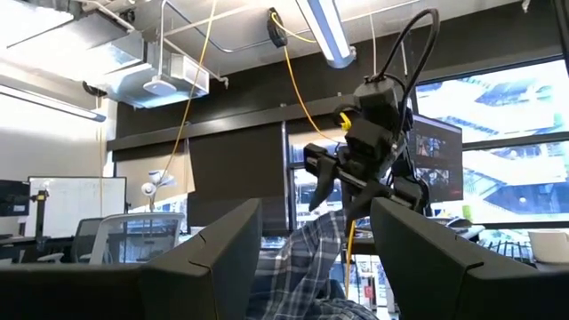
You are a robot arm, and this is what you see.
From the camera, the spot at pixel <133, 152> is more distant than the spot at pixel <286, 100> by 0.53 metres.
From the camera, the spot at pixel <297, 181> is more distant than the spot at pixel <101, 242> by 2.16 metres.
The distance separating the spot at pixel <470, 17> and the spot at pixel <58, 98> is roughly 4.47 metres.
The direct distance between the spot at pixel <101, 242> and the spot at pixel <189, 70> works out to 2.26 metres.
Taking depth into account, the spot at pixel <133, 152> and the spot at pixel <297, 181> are 2.27 metres apart.
